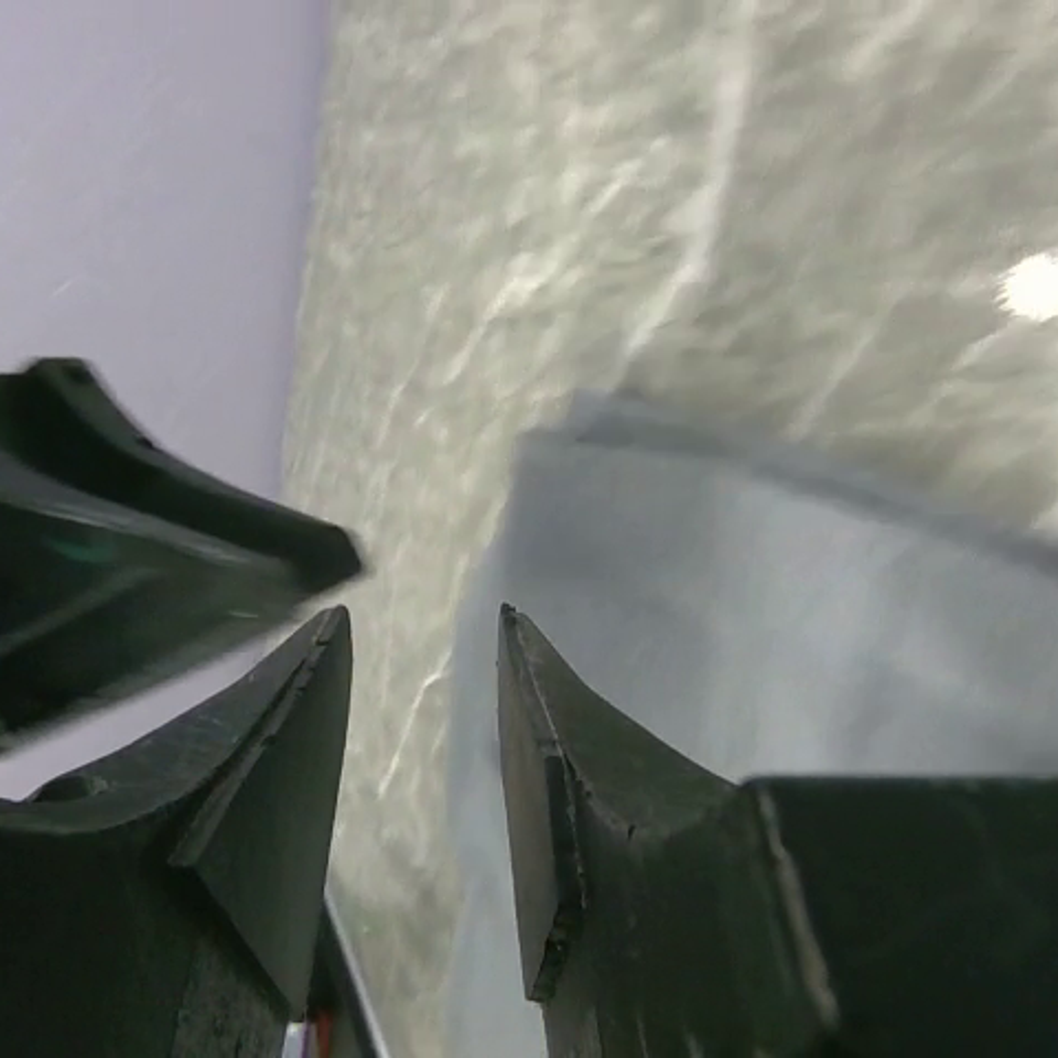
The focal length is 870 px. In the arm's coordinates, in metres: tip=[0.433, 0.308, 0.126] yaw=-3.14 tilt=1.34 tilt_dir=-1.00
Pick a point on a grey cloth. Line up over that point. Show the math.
Grey cloth: pixel (783, 616)
Going straight down, the gripper lands at: (876, 624)
Error right in the picture ≈ -0.025 m
Error up in the picture ≈ 0.001 m
Picture right, in the arm's axes = (cos(yaw), sin(yaw)) = (cos(-3.14), sin(-3.14)) = (-1.000, -0.002)
Picture up, in the arm's axes = (-sin(yaw), cos(yaw)) = (0.002, -1.000)
Move = error right * picture right + error up * picture up = -0.025 * (-1.000, -0.002) + 0.001 * (0.002, -1.000) = (0.025, -0.001) m
Goal = tip + move = (0.433, 0.308) + (0.025, -0.001) = (0.458, 0.307) m
Distance to move = sqrt(0.025^2 + (-0.001)^2) = 0.025 m
Lined up to begin with (within 0.02 m)? 0.025 >= 0.02, so no
